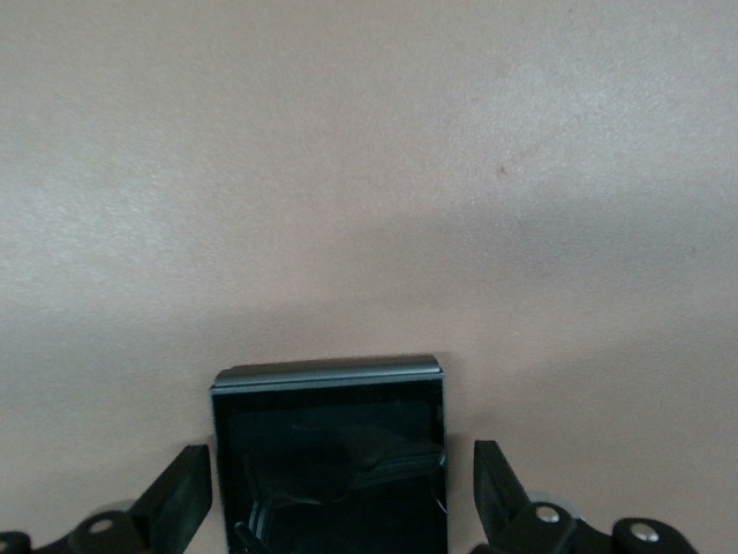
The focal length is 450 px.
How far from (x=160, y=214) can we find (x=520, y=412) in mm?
137

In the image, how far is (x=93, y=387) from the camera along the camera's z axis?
0.146 meters

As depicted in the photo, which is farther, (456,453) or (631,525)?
(456,453)

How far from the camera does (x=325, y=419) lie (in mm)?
137

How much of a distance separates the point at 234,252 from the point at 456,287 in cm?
7.4

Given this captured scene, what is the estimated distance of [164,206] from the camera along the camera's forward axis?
0.142 m

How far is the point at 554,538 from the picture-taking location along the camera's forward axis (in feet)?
0.314

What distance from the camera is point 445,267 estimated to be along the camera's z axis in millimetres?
149

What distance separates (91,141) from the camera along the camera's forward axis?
0.139m

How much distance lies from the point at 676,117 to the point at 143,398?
0.201 metres

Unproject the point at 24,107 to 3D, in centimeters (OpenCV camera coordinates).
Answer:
(-10.8, -5.4, 13.7)

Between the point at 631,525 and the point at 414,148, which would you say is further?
the point at 414,148

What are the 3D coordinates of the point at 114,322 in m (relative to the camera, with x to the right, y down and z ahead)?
(-0.084, 0.013, 0.144)

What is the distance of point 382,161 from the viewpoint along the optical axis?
0.475 feet

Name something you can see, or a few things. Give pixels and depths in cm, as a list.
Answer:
- small squarish black phone (330, 438): 13.8 cm

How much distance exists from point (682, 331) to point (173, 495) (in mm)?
171

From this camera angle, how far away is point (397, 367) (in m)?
0.142
